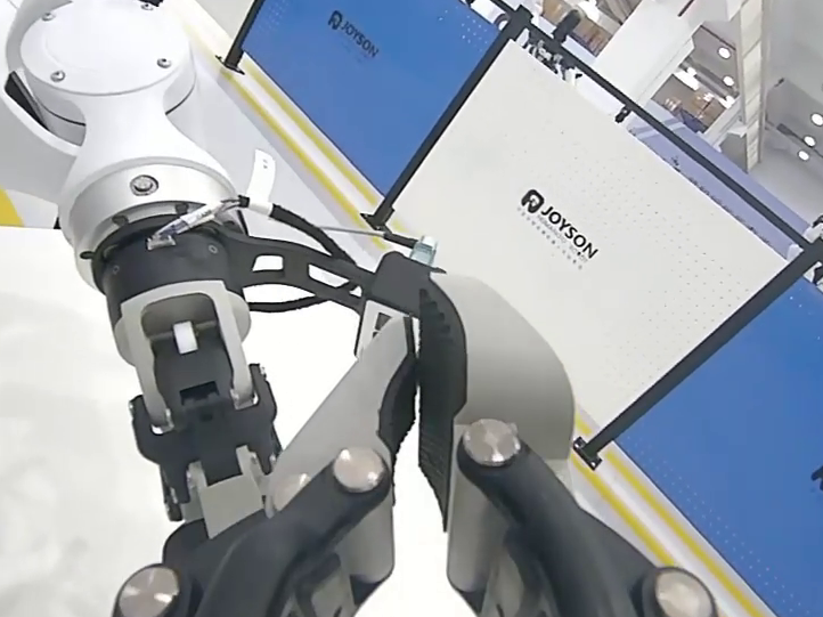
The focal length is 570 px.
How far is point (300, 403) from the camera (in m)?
0.523
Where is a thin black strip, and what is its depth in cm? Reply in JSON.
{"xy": [518, 19], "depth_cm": 157.0}
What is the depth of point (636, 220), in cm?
147.6
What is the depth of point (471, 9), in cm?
168.5
